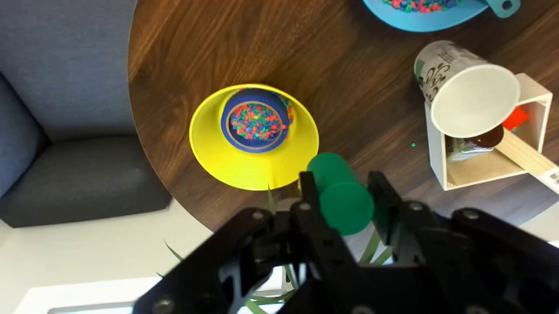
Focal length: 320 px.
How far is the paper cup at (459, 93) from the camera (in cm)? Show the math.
Physical size ≈ 12.0 cm
Edges: (414, 71), (507, 117)
Apparent size = √((507 - 414)² + (117 - 71)²) = 104 px
Depth = focal length · physical size / apparent size = 320 · 12.0 / 104 = 36.9 cm
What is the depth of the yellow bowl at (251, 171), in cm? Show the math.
Physical size ≈ 16.0 cm
Edges: (222, 181), (283, 92)
Apparent size = √((283 - 222)² + (181 - 92)²) = 108 px
Depth = focal length · physical size / apparent size = 320 · 16.0 / 108 = 47.4 cm
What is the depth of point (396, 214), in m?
0.129
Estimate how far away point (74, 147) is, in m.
1.267
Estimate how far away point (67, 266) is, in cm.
125.4
